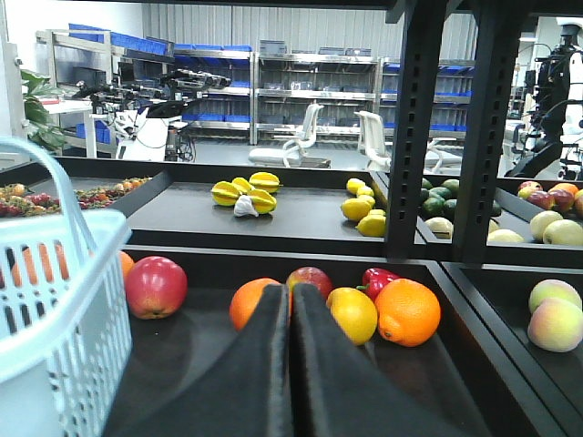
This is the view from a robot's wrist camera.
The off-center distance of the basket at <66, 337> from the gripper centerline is 15.6 cm left.
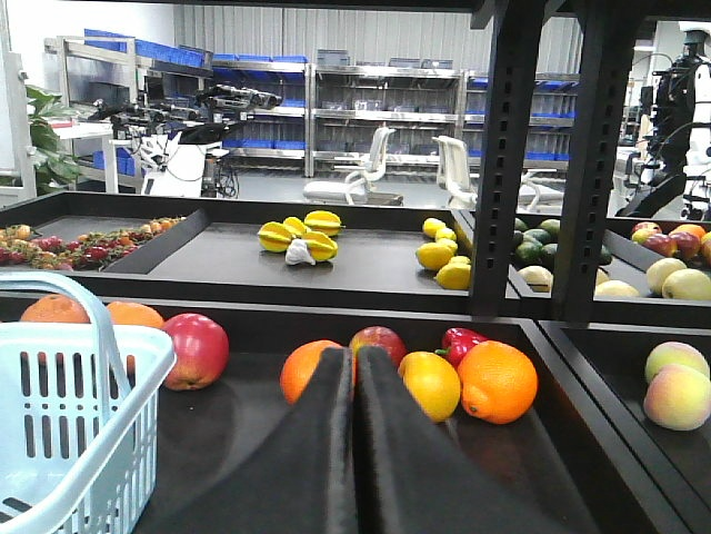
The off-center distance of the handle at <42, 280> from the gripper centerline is 21.3 cm left.
